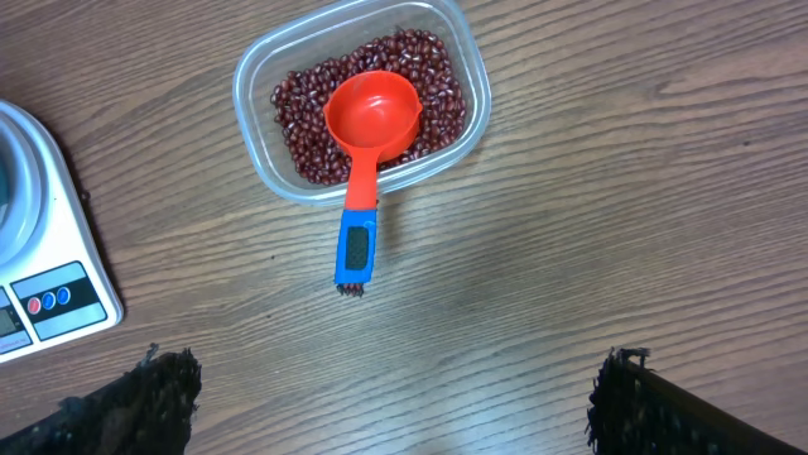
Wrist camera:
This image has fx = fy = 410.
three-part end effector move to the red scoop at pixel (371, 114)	22 mm left, then 21 mm up, then 231 mm forward.
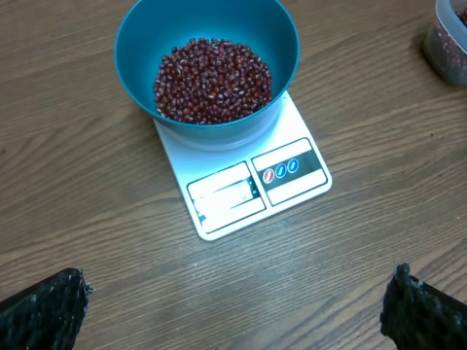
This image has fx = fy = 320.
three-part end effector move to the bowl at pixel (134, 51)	101 mm left, then 47 mm up, then 255 mm forward.
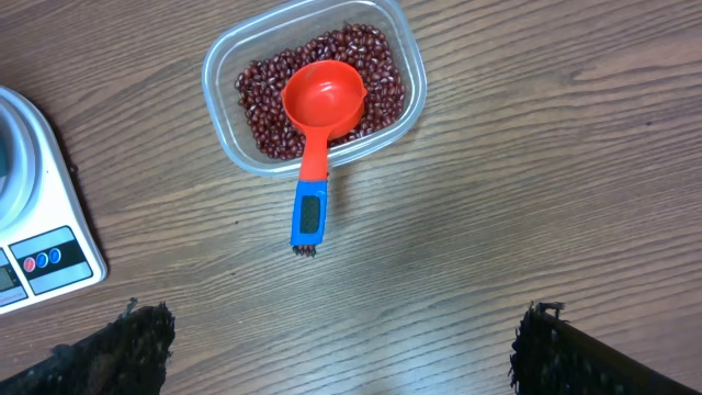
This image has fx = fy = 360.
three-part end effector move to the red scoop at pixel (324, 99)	21 mm left, then 21 mm up, then 230 mm forward.
